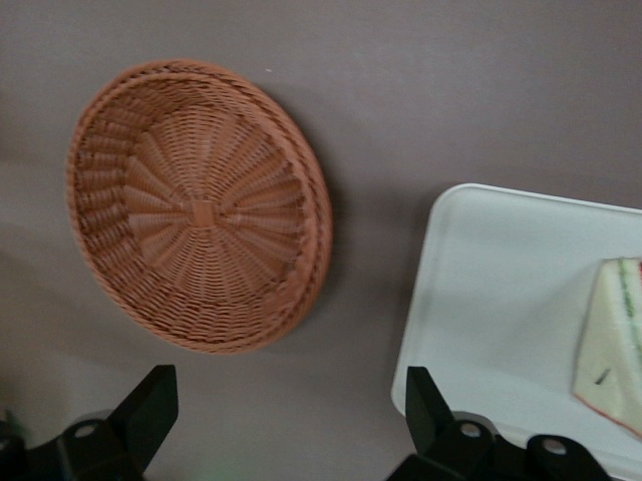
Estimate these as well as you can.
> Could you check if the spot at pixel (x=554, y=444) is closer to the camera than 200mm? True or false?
true
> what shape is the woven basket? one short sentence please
the basket is round, almost oval from this angle.
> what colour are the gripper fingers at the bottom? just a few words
they're black
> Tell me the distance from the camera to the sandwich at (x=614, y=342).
That's 328mm.
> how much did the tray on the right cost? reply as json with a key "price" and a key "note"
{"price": null, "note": "can't tell the price from the photo"}
